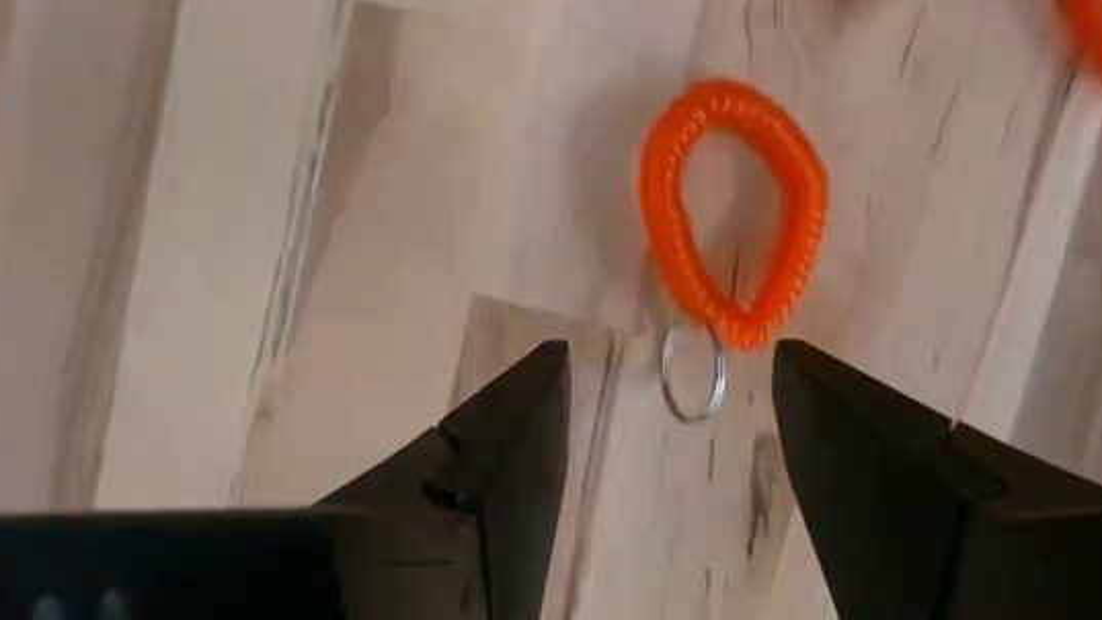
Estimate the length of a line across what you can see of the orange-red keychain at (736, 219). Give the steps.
Actual size: about 6.0 cm
Endpoints: (719, 81), (752, 347)
Size in the image = sqrt((752 - 719)^2 + (347 - 81)^2) = 268 px
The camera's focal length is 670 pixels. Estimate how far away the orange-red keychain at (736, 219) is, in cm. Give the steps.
Depth = focal length * actual size / size in the image = 670 * 6.0 / 268 = 15.0 cm
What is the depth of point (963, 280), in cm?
15.5
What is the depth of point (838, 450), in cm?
8.1
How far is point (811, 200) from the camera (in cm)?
14.9
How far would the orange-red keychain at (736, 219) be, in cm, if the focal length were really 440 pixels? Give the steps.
Depth = focal length * actual size / size in the image = 440 * 6.0 / 268 = 9.9 cm
